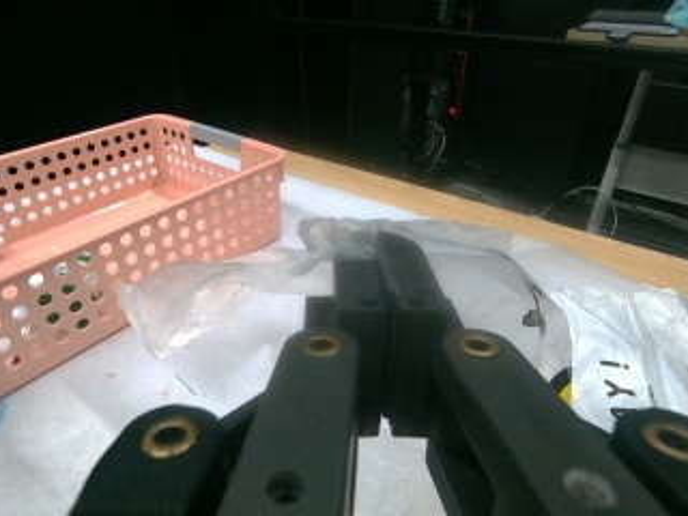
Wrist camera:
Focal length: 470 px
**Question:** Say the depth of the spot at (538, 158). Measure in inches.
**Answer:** 70.5 inches.

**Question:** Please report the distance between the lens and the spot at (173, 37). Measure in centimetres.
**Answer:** 121.6 centimetres.

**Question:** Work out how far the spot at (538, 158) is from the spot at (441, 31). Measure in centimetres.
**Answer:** 88.4 centimetres.

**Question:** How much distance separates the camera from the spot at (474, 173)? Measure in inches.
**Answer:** 80.8 inches.

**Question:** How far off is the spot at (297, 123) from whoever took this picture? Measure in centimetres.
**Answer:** 165.1 centimetres.

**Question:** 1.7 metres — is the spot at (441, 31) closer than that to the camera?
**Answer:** Yes.

